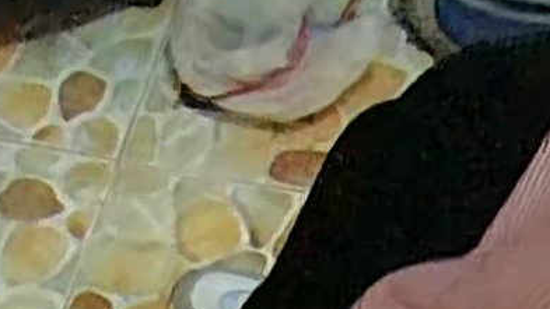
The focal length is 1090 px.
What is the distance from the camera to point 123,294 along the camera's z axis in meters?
0.884

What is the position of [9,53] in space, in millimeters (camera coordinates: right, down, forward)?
(-253, -96, 1024)

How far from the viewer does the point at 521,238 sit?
13.40 inches

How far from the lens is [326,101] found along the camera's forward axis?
3.059ft

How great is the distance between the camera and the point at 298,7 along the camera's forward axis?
0.964m

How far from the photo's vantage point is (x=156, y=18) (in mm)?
1013

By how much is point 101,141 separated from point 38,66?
94mm

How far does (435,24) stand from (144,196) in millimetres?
298

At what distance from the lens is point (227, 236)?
91.6 cm

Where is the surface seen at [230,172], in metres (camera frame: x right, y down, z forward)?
(-0.039, 0.016, 0.943)

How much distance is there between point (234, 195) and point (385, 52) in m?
0.179

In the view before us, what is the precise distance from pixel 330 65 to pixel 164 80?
155mm

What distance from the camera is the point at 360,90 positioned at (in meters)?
0.937

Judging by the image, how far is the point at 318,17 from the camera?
3.152ft

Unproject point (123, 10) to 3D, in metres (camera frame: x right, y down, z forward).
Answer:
(-0.141, -0.135, 1.016)

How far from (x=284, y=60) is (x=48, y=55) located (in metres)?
0.229

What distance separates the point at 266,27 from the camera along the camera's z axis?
0.941 metres
